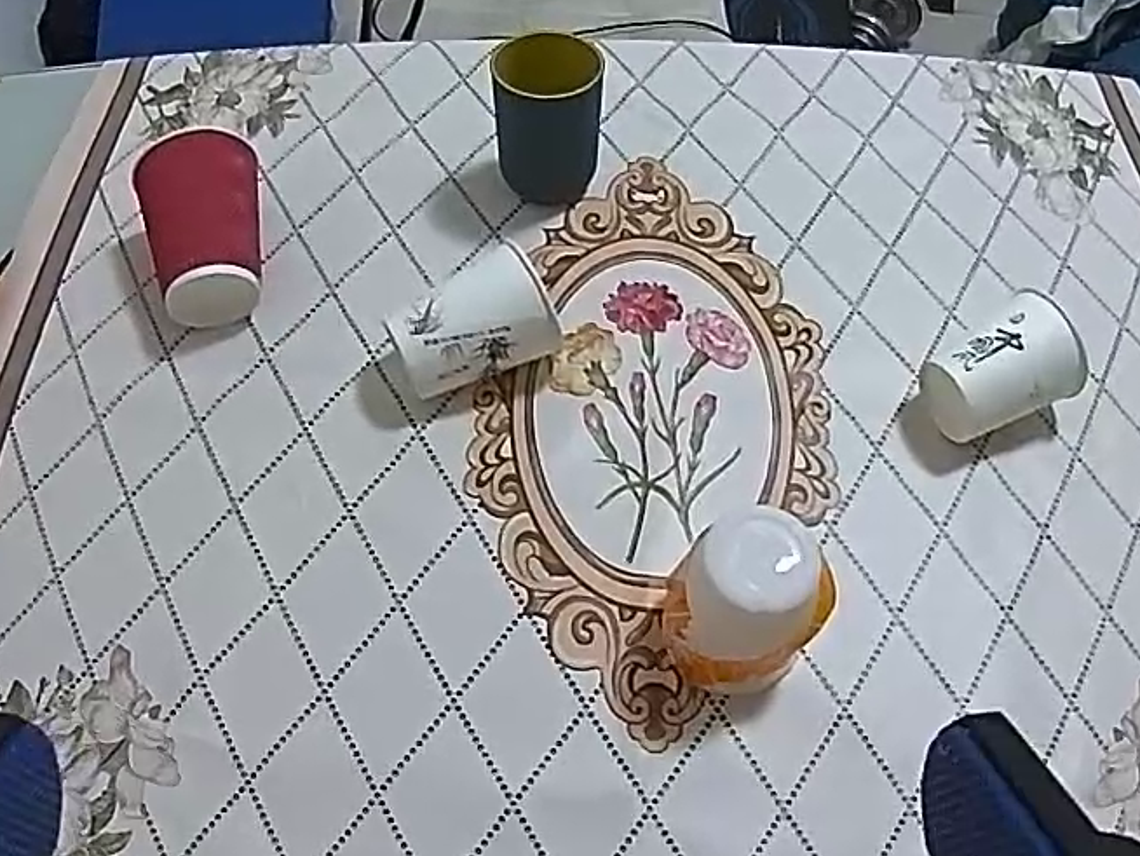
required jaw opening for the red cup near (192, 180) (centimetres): 7.2
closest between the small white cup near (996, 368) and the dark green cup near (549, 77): small white cup
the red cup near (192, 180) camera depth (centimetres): 65.2
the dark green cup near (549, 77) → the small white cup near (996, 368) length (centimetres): 33.8
